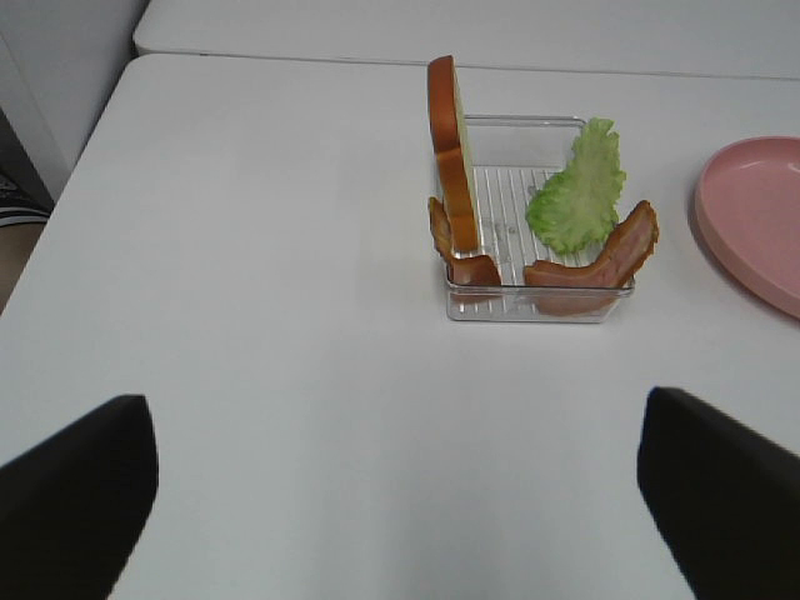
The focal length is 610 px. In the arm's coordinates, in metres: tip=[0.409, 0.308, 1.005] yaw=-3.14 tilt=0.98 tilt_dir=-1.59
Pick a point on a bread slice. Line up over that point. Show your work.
Bread slice: pixel (448, 130)
Spot straight below the gripper: below the picture
Error right in the picture ≈ 0.043 m
Error up in the picture ≈ 0.281 m
Picture right, in the arm's axes = (cos(yaw), sin(yaw)) = (cos(-3.14), sin(-3.14)) = (-1.000, -0.002)
Picture up, in the arm's axes = (-sin(yaw), cos(yaw)) = (0.002, -1.000)
Move = error right · picture right + error up · picture up = 0.043 · (-1.000, -0.002) + 0.281 · (0.002, -1.000) = (-0.042, -0.281) m
Target = tip + move = (0.409, 0.308) + (-0.042, -0.281) = (0.367, 0.027) m
Length of the move = √((-0.042)² + (-0.281)²) = 0.284 m
Lined up before the move (within 0.02 m)? 0.284 ≥ 0.02, so no
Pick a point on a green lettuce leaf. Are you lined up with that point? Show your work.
Green lettuce leaf: pixel (570, 215)
Spot straight below the gripper: below the picture
Error right in the picture ≈ 0.156 m
Error up in the picture ≈ 0.291 m
Picture right, in the arm's axes = (cos(yaw), sin(yaw)) = (cos(-3.14), sin(-3.14)) = (-1.000, -0.002)
Picture up, in the arm's axes = (-sin(yaw), cos(yaw)) = (0.002, -1.000)
Move = error right · picture right + error up · picture up = 0.156 · (-1.000, -0.002) + 0.291 · (0.002, -1.000) = (-0.155, -0.291) m
Target = tip + move = (0.409, 0.308) + (-0.155, -0.291) = (0.254, 0.017) m
Length of the move = √((-0.155)² + (-0.291)²) = 0.330 m
Lined up (within 0.02 m)? 0.330 ≥ 0.02, so no
